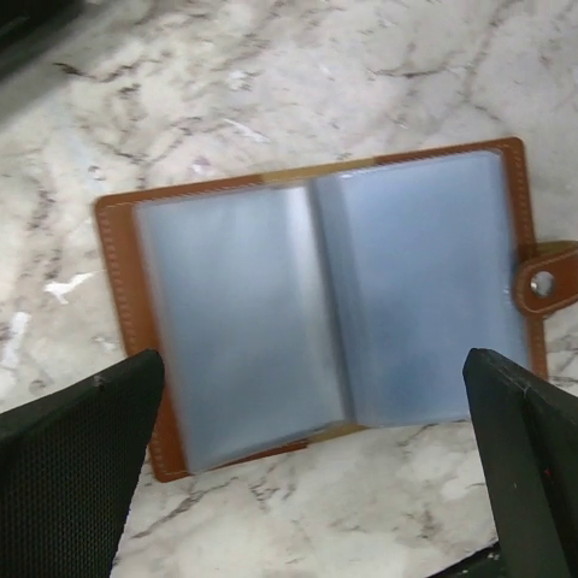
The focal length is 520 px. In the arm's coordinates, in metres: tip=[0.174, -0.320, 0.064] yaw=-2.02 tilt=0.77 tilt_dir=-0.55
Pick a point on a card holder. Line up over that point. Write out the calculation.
Card holder: at (324, 301)
Where the gripper would land: (306, 332)
Offset right in the image ≈ 0.007 m
Offset up in the image ≈ 0.011 m
Image right, in the arm's axes = (cos(yaw), sin(yaw)) = (cos(-2.02), sin(-2.02)) = (-0.434, -0.901)
Image up, in the arm's axes = (-sin(yaw), cos(yaw)) = (0.901, -0.434)
Move = offset right × image right + offset up × image up = 0.007 × (-0.434, -0.901) + 0.011 × (0.901, -0.434) = (0.007, -0.011) m
Target = tip + move = (0.174, -0.320) + (0.007, -0.011) = (0.181, -0.331) m
Distance to move = √(0.007² + (-0.011)²) = 0.013 m
Lined up before the move (within 0.02 m)? 0.013 < 0.02, so yes
